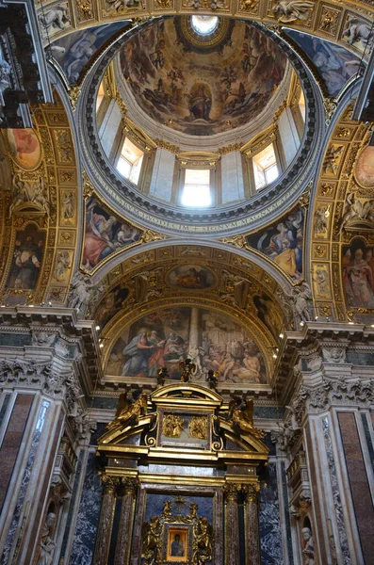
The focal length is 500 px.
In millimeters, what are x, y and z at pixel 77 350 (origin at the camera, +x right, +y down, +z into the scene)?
(-3164, 1978, 14508)

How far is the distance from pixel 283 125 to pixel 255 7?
830 centimetres

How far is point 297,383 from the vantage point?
47.9 ft

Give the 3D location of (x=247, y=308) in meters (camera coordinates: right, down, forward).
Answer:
(2.27, 0.98, 18.86)

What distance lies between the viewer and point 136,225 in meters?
17.0

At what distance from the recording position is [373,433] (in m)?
12.4

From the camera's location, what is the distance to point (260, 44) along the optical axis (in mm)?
20156

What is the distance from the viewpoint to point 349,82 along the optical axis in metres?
12.8

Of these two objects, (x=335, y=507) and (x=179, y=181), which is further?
(x=179, y=181)

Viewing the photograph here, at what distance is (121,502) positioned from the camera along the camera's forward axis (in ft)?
47.0

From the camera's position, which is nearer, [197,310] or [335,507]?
[335,507]

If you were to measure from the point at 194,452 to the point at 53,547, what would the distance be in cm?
461

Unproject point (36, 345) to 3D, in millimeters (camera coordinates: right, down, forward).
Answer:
(-4155, 1727, 13812)

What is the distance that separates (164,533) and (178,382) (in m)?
4.64

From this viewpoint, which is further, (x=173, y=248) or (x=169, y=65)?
(x=169, y=65)

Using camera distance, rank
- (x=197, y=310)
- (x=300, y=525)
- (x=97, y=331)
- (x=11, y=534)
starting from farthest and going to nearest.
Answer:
(x=197, y=310)
(x=97, y=331)
(x=300, y=525)
(x=11, y=534)

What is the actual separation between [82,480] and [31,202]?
28.2 feet

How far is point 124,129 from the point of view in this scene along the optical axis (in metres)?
19.4

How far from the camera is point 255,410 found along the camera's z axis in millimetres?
16828

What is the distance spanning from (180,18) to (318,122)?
31.3 ft

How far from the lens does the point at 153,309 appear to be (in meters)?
19.3

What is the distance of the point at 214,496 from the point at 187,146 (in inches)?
535

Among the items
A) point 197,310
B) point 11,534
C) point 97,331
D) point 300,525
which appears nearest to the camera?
point 11,534
